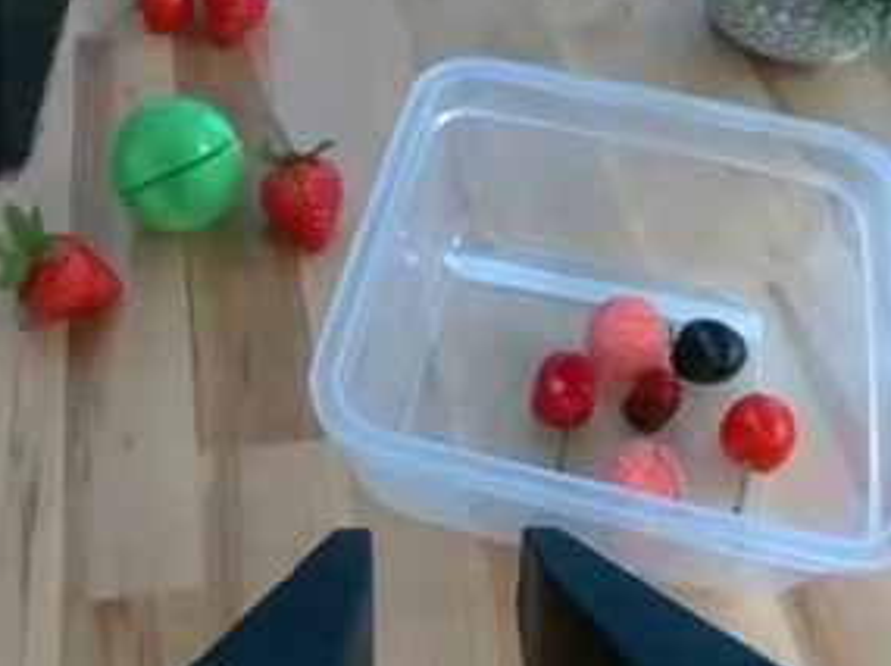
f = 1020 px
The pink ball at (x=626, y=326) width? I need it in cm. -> approx. 2.8 cm
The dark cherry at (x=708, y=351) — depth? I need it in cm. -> approx. 35.3 cm
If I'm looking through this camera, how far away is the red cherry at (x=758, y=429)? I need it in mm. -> approx. 337 mm
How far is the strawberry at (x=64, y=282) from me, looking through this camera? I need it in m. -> approx. 0.354 m
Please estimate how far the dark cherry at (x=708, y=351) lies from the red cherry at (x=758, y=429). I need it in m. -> approx. 0.033 m
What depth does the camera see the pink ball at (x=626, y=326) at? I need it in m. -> approx. 0.356 m
